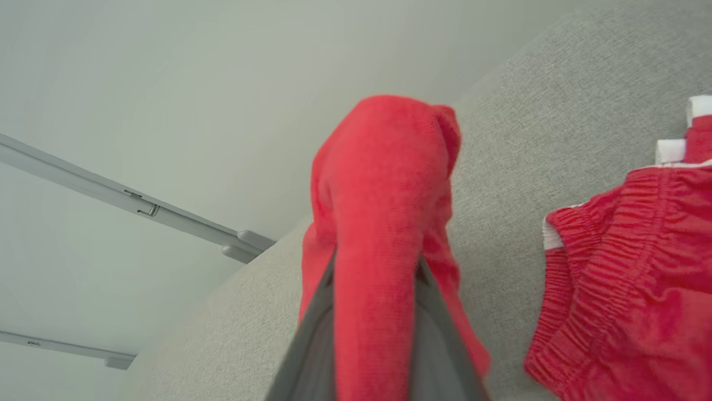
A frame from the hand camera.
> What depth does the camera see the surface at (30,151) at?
From the lens, the surface at (30,151) is about 61.0 centimeters away.
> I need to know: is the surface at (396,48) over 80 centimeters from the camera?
no
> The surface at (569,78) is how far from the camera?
Seen from the camera, the surface at (569,78) lies at a depth of 20.9 centimeters.
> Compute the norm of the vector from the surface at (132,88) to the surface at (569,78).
Between the surface at (132,88) and the surface at (569,78), the distance is 58.4 centimeters.
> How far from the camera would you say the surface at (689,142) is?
The distance from the camera to the surface at (689,142) is 13.7 centimeters.
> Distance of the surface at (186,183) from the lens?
The depth of the surface at (186,183) is 71.9 centimeters.
